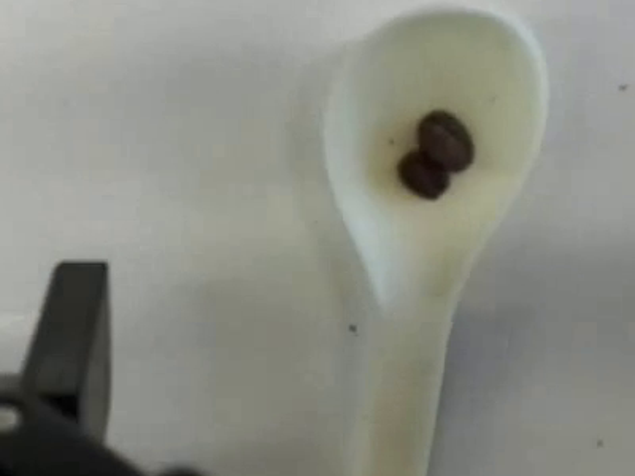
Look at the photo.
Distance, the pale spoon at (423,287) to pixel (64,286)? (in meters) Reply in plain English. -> Just about 0.080 m.
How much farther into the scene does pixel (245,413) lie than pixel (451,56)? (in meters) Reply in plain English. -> Close to 0.034 m.
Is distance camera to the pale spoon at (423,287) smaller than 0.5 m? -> Yes.
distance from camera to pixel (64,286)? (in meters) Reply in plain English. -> About 0.143 m from the camera.
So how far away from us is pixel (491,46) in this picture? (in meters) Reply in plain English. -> Somewhere near 0.188 m.
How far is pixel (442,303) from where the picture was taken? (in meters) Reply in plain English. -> Looks like 0.207 m.
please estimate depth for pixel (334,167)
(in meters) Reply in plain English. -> 0.194 m, roughly.
